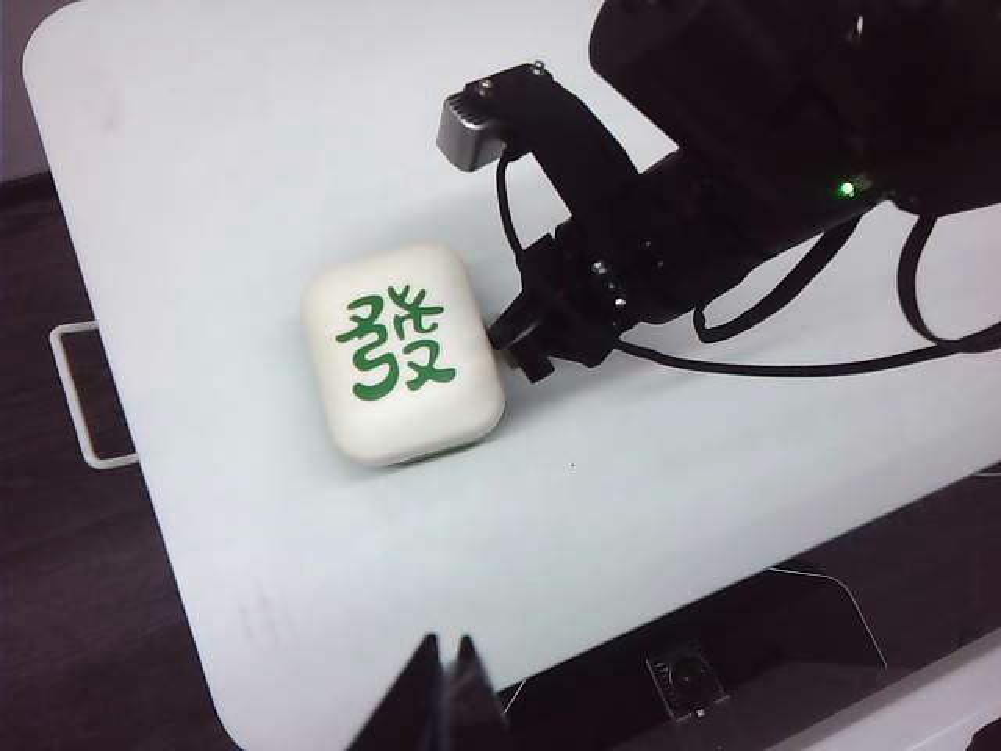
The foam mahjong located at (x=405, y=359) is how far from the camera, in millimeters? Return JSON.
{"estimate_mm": 338}
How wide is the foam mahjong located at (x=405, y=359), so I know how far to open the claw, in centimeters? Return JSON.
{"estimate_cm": 8.4}
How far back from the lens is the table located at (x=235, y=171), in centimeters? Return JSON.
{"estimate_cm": 42.2}
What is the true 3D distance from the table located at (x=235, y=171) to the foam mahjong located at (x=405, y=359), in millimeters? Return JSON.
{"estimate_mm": 181}
